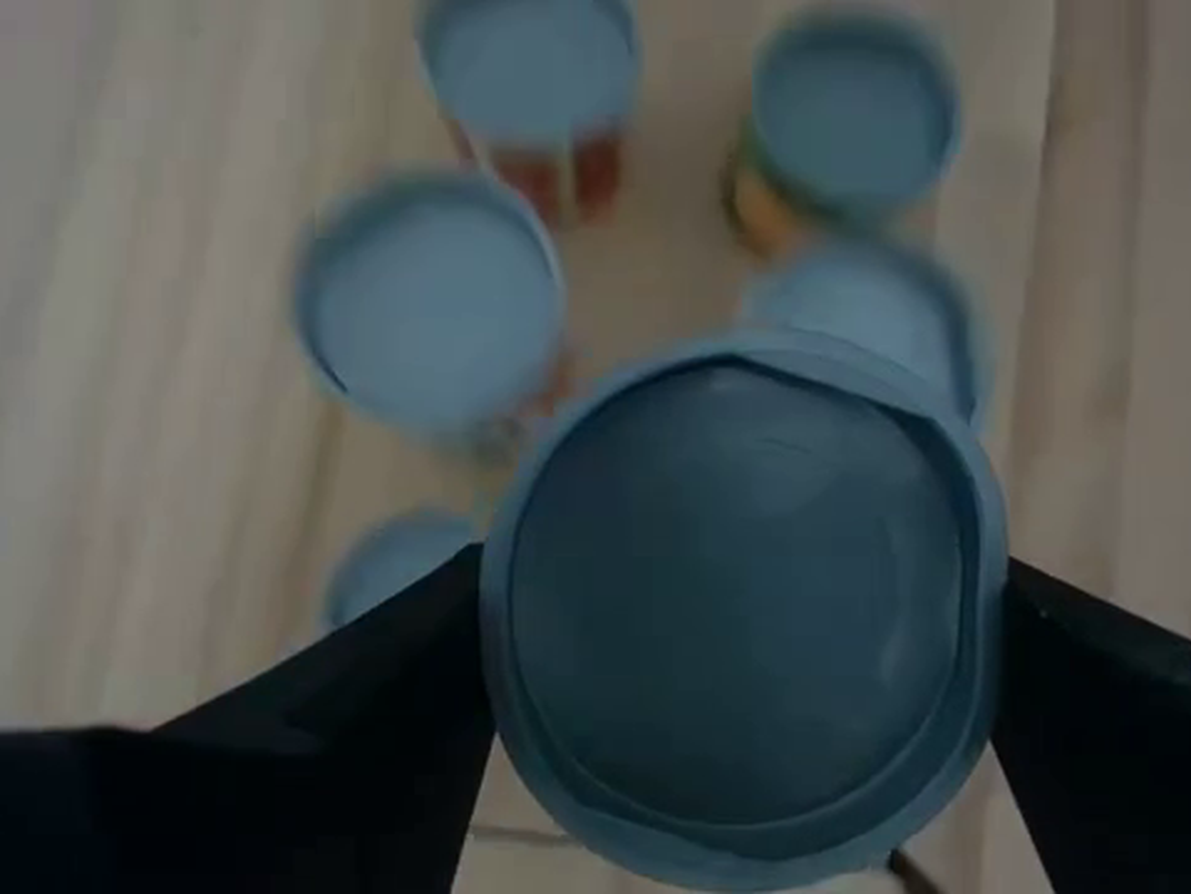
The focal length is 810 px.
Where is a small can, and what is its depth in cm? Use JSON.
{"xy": [432, 309], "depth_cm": 19.0}
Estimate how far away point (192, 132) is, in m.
0.312
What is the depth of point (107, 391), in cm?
29.5
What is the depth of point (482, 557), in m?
0.093
